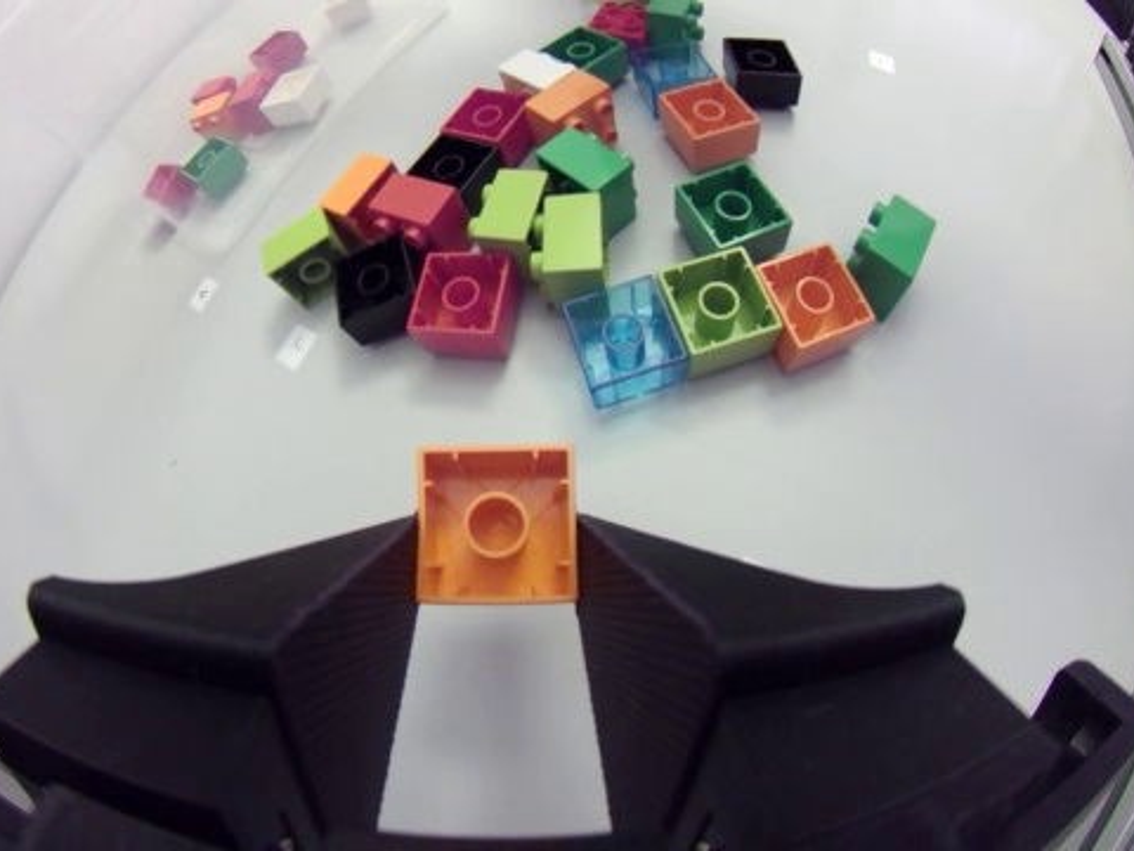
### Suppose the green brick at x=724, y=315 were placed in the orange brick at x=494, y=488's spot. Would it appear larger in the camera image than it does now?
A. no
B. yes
B

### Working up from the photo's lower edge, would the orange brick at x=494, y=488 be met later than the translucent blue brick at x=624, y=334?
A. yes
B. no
B

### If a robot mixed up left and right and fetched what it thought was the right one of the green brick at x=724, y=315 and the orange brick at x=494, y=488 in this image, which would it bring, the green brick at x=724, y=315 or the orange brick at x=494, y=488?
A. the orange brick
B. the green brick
A

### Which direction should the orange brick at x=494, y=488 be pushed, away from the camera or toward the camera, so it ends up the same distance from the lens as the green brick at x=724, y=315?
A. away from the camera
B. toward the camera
A

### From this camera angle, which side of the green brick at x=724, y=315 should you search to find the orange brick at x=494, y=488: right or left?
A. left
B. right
A

